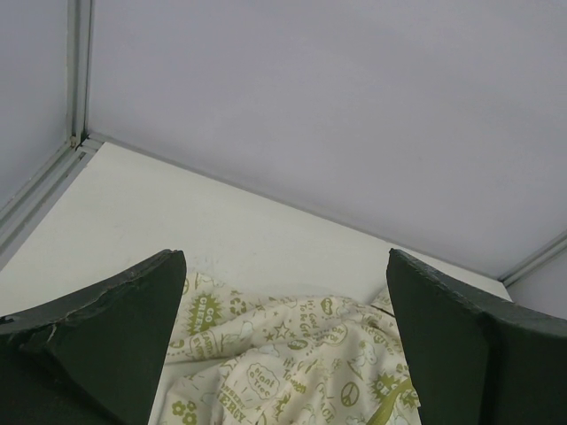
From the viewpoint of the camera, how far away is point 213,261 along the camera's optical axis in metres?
0.616

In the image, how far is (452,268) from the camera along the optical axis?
0.930 meters

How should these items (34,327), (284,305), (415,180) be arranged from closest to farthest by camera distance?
(34,327) < (284,305) < (415,180)

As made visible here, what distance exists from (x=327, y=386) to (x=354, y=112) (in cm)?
49.6

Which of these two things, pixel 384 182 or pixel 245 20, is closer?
pixel 245 20

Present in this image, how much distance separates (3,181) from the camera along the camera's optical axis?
21.41 inches

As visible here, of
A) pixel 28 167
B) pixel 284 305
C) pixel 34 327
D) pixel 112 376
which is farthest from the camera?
pixel 28 167

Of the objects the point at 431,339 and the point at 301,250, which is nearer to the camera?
the point at 431,339

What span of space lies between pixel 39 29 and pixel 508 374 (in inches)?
26.41

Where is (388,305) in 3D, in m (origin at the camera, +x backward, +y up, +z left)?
(-0.654, -0.168, -0.198)

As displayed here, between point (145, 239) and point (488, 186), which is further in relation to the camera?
point (488, 186)

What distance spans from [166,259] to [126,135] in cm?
69.8

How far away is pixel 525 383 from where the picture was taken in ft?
0.204

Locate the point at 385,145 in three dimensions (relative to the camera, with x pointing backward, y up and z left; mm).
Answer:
(-736, 150, -217)

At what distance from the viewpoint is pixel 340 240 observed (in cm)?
80.8

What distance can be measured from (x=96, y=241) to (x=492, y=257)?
969mm

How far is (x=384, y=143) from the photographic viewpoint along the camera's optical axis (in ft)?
2.405

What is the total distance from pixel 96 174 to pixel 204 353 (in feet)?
1.322

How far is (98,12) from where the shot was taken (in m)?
0.585

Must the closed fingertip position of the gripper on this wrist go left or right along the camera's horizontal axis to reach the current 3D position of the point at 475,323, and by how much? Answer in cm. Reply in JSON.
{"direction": "right", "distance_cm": 4.4}

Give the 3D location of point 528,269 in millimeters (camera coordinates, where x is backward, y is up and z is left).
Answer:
(-960, -150, -684)

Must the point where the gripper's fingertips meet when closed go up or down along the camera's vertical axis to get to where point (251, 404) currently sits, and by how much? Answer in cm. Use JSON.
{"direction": "down", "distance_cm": 20.4}

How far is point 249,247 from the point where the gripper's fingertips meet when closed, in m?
0.532

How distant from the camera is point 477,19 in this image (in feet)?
1.878

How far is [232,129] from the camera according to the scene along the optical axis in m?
0.720

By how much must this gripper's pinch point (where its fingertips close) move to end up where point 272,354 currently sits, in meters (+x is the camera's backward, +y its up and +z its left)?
(-0.306, -0.164, 0.015)

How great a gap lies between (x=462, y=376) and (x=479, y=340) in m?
0.014
